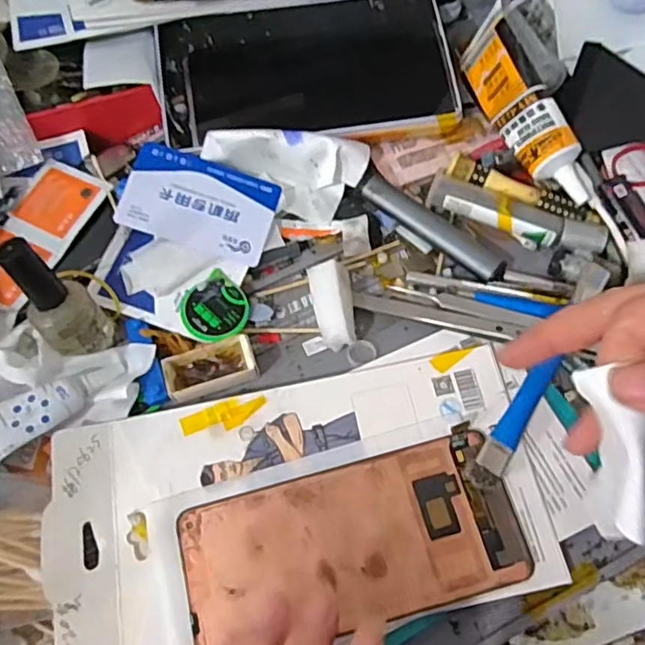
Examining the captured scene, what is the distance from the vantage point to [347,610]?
0.876 ft

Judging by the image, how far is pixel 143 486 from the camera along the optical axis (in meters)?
0.297

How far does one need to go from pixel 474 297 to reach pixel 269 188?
0.447 feet

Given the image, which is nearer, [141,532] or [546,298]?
[141,532]

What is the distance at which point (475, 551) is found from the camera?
0.275 metres

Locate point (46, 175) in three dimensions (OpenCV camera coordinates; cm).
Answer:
(-17.5, -9.3, 37.6)

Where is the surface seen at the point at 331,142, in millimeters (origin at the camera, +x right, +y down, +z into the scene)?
(5, -105, 348)

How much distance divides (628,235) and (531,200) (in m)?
0.056

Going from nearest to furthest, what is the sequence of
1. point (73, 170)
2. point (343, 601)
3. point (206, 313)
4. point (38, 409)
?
point (343, 601) < point (38, 409) < point (206, 313) < point (73, 170)

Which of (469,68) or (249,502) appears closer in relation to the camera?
(249,502)

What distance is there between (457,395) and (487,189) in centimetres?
12.9

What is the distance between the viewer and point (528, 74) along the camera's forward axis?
34.5cm

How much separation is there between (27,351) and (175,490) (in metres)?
0.116

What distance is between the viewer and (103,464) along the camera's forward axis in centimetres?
30.2

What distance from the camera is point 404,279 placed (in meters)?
0.346

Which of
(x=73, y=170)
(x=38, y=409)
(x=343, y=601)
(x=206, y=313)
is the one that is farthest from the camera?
(x=73, y=170)

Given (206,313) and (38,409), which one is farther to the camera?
(206,313)

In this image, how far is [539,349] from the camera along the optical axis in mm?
268

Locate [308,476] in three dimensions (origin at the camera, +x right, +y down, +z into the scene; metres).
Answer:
(-0.007, 0.076, 0.294)

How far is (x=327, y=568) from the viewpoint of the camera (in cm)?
27.4

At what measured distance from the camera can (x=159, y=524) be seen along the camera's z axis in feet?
0.944

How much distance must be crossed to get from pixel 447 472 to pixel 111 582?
0.552ft

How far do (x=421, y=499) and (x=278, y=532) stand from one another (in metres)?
0.070
